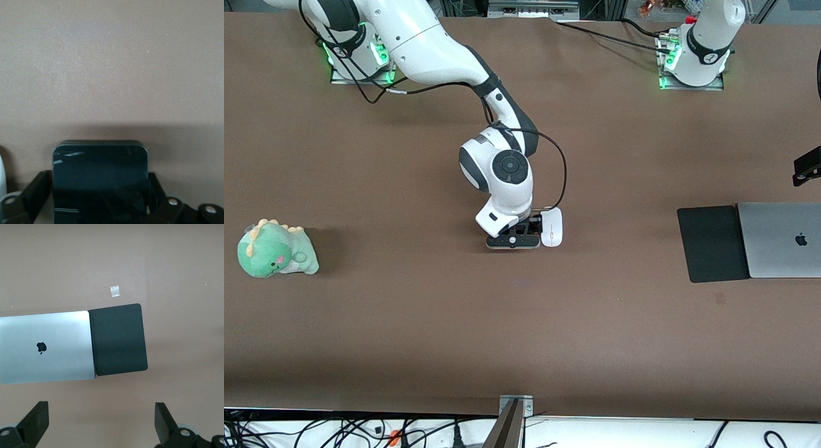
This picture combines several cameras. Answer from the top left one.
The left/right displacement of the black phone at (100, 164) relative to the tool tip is 0.3 cm right.
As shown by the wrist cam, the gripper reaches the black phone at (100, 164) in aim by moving up.
